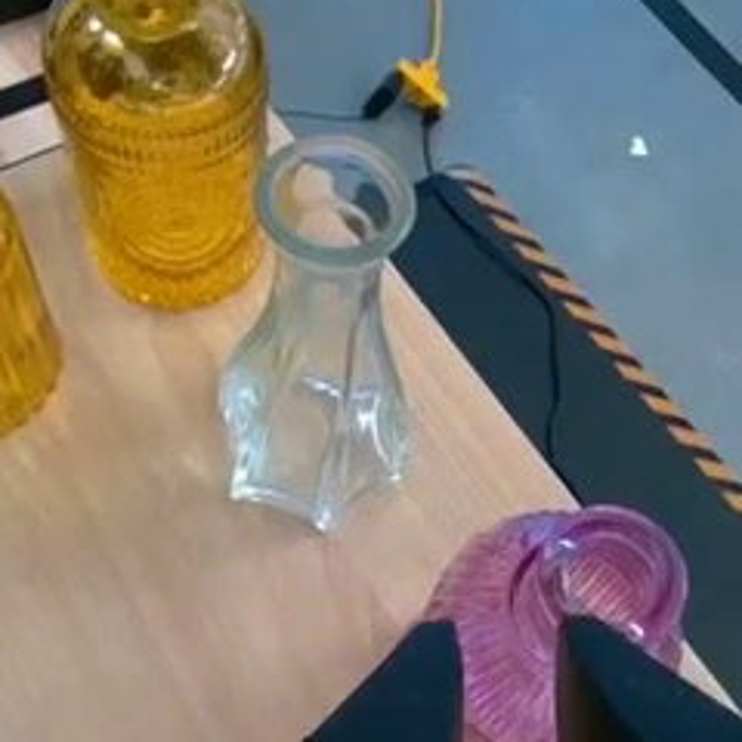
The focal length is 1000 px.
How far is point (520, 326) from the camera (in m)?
1.543
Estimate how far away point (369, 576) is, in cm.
32.4
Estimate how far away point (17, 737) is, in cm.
28.9
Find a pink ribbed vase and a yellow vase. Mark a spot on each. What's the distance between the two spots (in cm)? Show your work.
Pink ribbed vase: at (564, 564), depth ~ 20.1 cm
Yellow vase: at (153, 29), depth ~ 26.7 cm
Difference in the image plane ~ 17.1 cm
Depth difference = 26.7 - 20.1 = 6.6 cm
Straight-line distance = sqrt(difference in the image plane**2 + depth difference**2) = sqrt(17.1**2 + 6.6**2) = 18.3 cm
